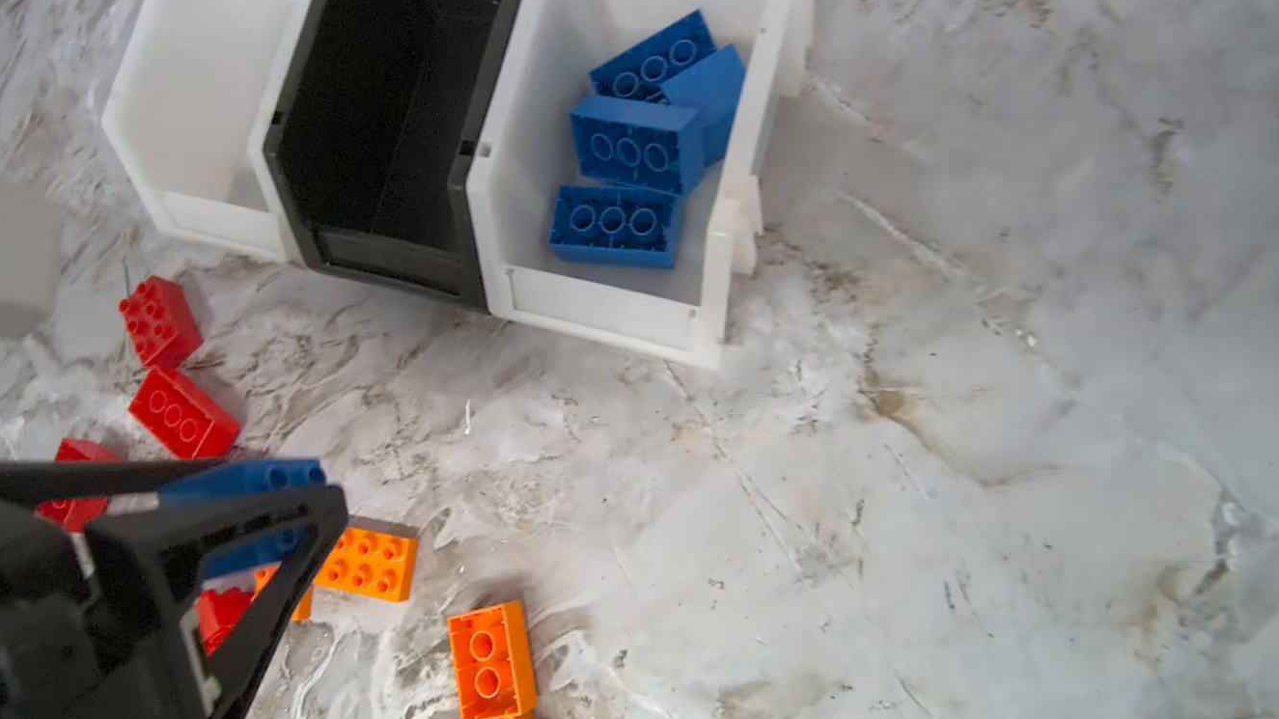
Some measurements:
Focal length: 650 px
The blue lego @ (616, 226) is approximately 39mm in width.
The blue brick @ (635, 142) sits 305mm from the camera.
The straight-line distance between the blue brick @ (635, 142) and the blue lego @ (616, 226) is 42mm.
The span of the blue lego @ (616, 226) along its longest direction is 66mm.
